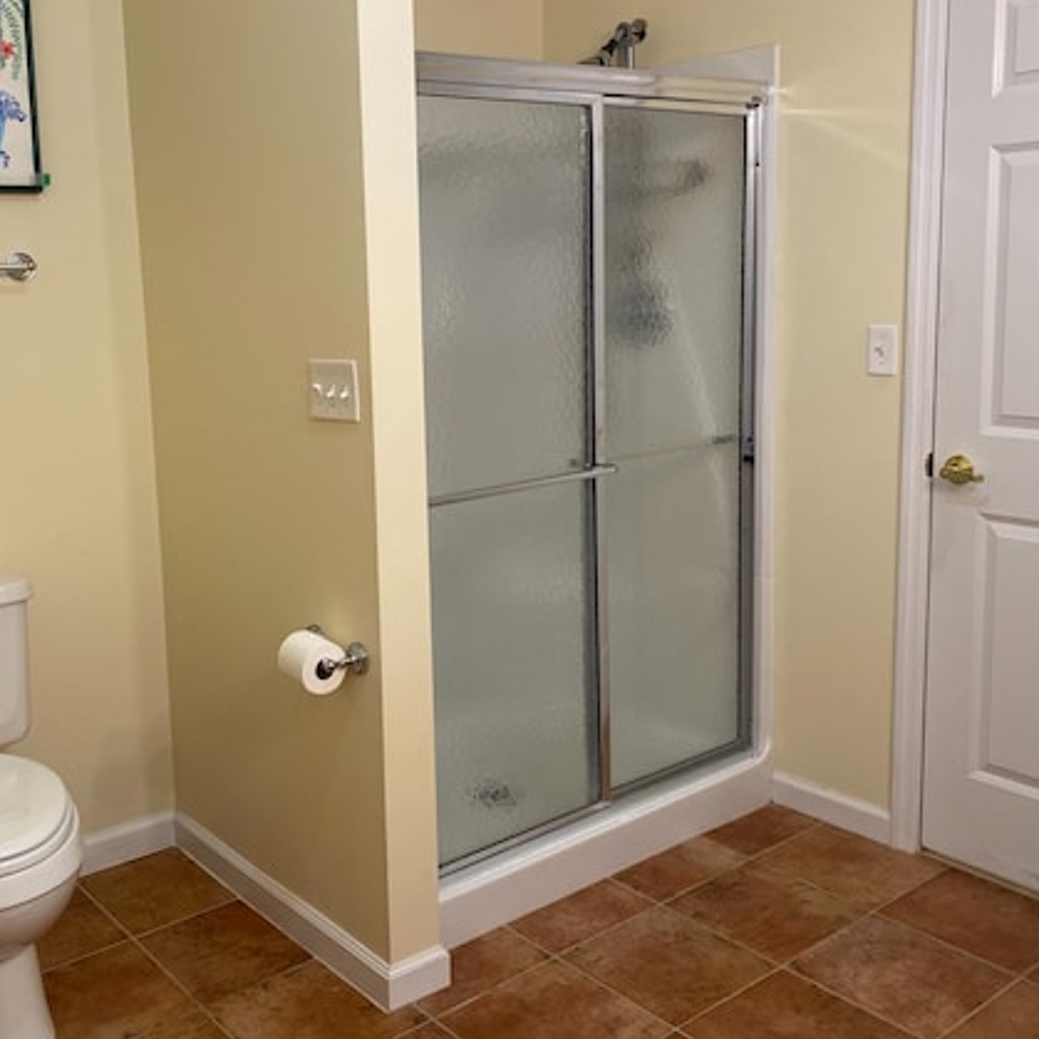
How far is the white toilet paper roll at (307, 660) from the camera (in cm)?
213.1
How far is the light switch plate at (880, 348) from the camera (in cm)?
262.7
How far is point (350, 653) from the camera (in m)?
2.139
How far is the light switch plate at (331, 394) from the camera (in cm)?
211.1
